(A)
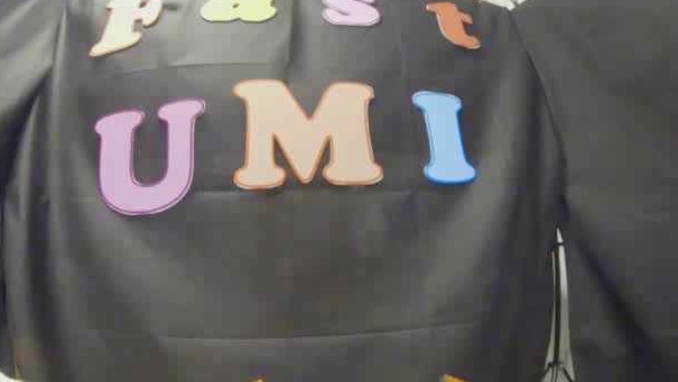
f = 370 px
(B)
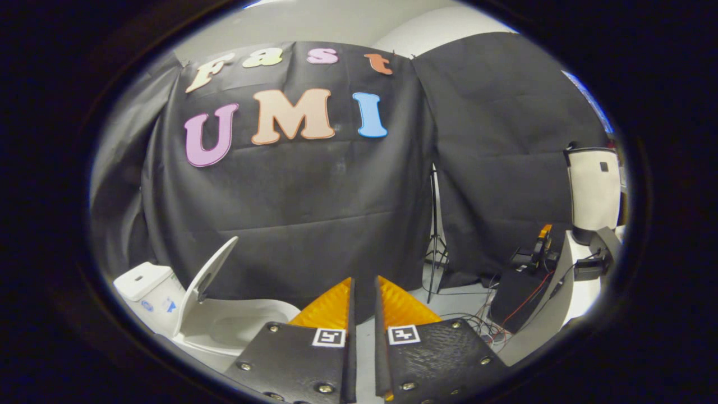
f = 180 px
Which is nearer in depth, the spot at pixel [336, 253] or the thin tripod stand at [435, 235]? The spot at pixel [336, 253].
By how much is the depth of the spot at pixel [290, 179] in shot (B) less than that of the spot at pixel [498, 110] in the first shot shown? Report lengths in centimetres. 30.8 centimeters.
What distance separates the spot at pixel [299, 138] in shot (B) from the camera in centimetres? 72.1 centimeters.
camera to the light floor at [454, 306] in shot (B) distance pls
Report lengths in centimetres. 93.2 centimeters.
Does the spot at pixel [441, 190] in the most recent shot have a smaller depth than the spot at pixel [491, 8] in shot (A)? Yes.
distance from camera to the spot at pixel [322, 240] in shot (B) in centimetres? 79.9 centimeters.
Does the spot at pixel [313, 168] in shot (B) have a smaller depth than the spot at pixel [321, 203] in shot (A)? Yes.
